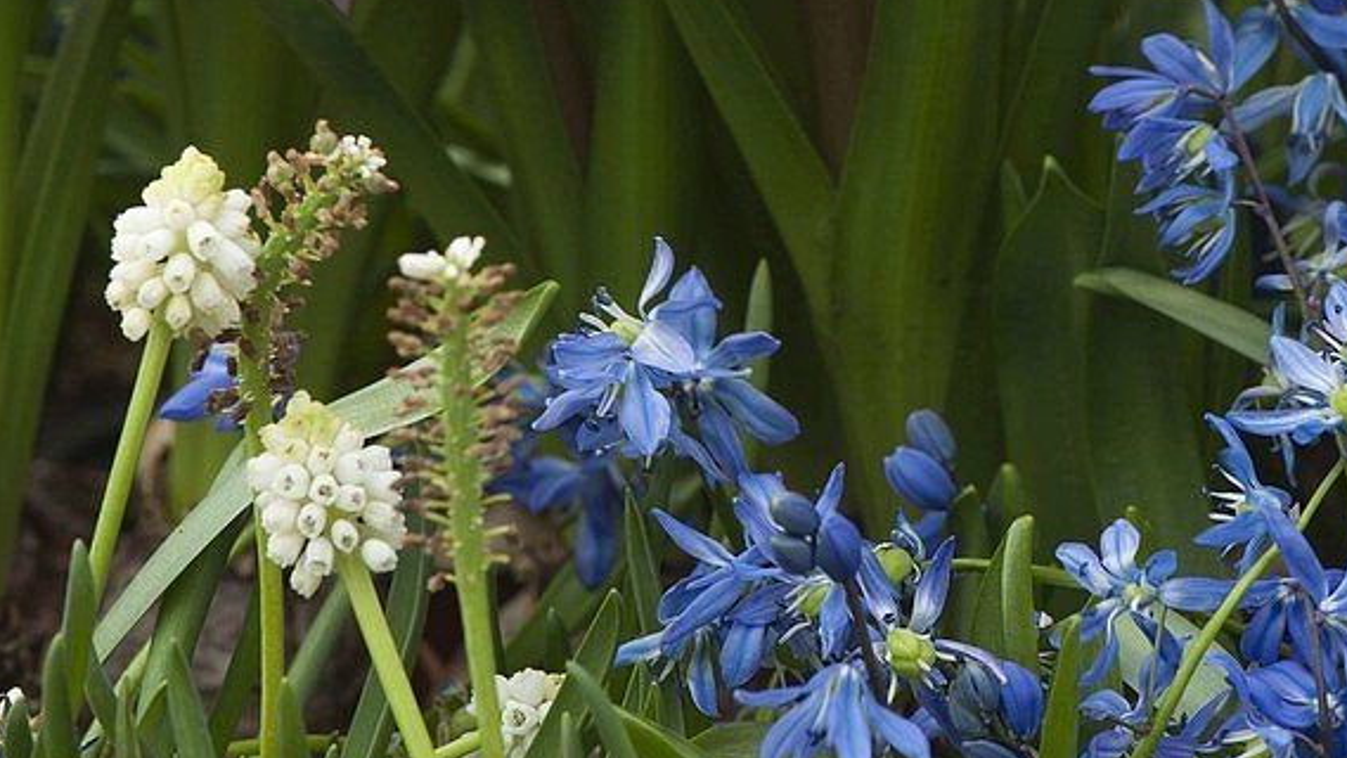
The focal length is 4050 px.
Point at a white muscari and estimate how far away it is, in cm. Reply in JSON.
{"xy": [183, 252], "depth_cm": 49.1}
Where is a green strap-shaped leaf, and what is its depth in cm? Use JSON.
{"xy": [933, 46], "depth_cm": 61.0}
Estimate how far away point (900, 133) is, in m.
0.615
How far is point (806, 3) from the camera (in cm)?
63.8
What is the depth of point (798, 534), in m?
0.510
